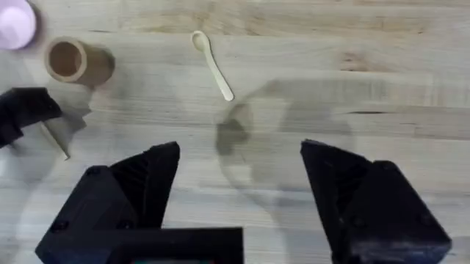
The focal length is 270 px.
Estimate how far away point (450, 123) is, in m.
0.387
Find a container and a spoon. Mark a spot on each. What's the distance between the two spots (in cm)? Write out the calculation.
Container: pixel (70, 60), depth ≈ 37.5 cm
Spoon: pixel (211, 64), depth ≈ 38.9 cm
Gap in the image plane ≈ 19.7 cm
Depth gap = 38.9 - 37.5 = 1.4 cm
Distance = √(gap in the image plane² + depth gap²) = √(19.7² + 1.4²) = 19.7 cm
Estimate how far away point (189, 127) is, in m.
0.400
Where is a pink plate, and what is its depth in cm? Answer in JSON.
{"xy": [15, 22], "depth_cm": 39.1}
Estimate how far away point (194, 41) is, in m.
0.388
